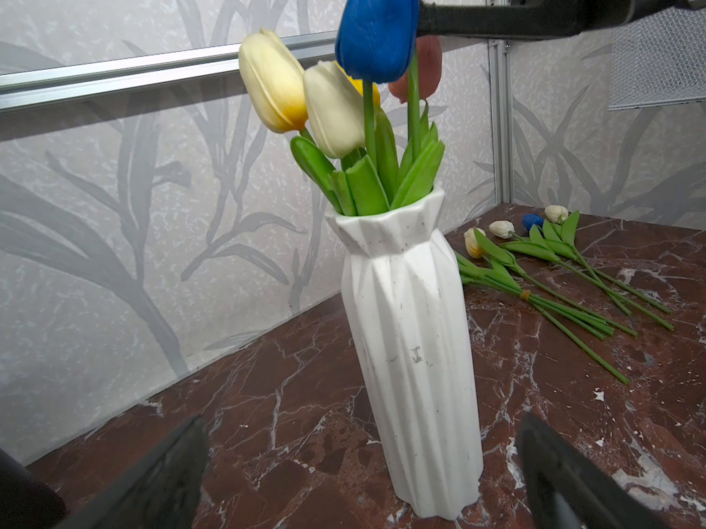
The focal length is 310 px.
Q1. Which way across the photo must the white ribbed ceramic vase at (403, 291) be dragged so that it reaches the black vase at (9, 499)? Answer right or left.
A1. left

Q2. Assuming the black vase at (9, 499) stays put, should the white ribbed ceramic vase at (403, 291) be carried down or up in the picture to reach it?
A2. down

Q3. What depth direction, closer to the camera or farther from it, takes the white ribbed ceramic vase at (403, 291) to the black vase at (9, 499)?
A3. farther

